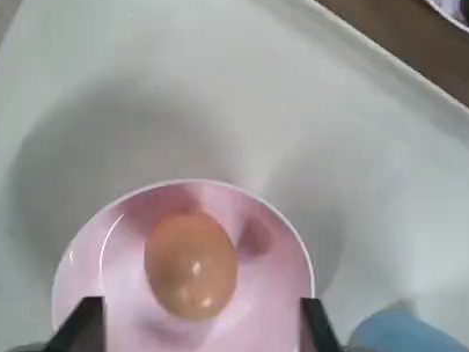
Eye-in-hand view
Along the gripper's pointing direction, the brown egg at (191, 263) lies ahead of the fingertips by 4.2 centimeters.
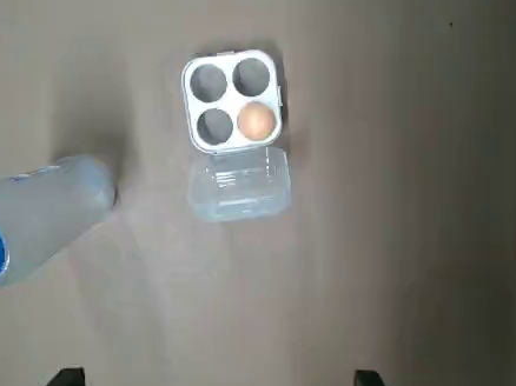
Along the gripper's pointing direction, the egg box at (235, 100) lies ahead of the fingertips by 36.3 centimeters.
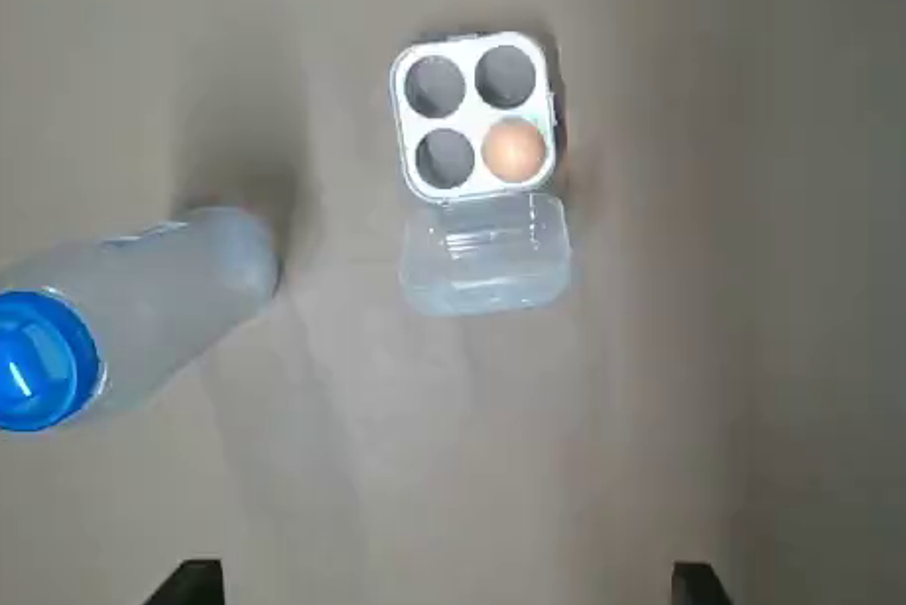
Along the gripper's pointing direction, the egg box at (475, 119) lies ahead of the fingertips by 36.9 centimeters.
